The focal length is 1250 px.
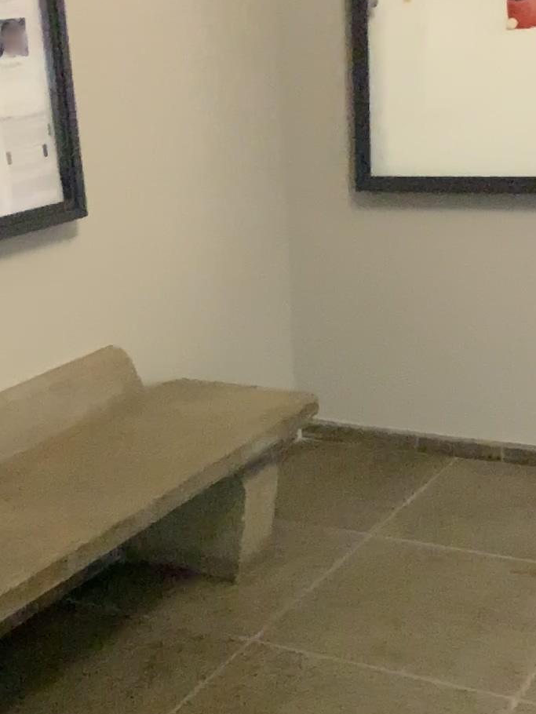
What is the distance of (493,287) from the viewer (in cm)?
398

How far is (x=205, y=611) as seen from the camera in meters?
3.18

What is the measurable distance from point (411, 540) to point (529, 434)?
2.41 feet

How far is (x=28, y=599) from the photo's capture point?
2441 mm

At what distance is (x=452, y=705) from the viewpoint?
8.80ft

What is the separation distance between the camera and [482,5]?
12.4 ft

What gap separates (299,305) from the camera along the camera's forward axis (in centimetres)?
438

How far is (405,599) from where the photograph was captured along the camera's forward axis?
10.4ft

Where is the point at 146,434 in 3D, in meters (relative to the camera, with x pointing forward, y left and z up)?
(3.16, 0.31, -0.20)

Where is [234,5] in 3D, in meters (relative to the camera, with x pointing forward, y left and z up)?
(3.93, 0.10, 1.07)

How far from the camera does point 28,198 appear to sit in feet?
10.4

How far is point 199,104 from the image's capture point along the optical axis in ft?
12.5

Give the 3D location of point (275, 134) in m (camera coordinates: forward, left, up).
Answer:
(4.22, -0.03, 0.73)
